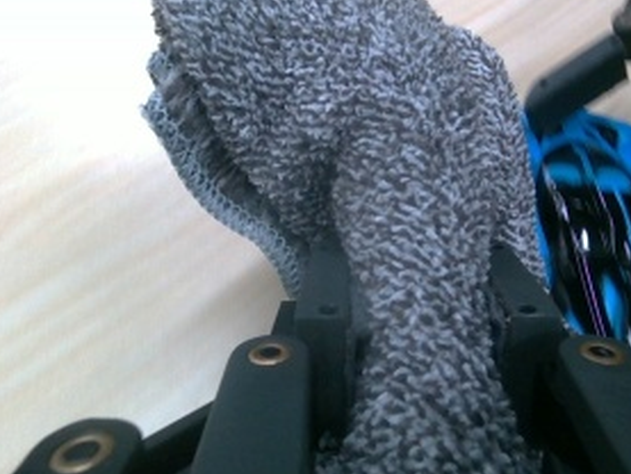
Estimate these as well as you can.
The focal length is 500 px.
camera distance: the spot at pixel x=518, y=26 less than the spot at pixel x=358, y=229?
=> no
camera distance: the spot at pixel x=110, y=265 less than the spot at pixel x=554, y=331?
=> no
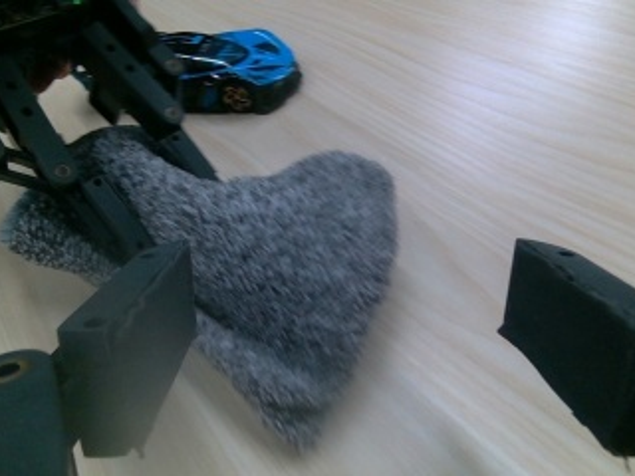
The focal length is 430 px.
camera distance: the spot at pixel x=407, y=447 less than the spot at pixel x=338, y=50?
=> yes
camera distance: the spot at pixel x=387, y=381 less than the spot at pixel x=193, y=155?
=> yes
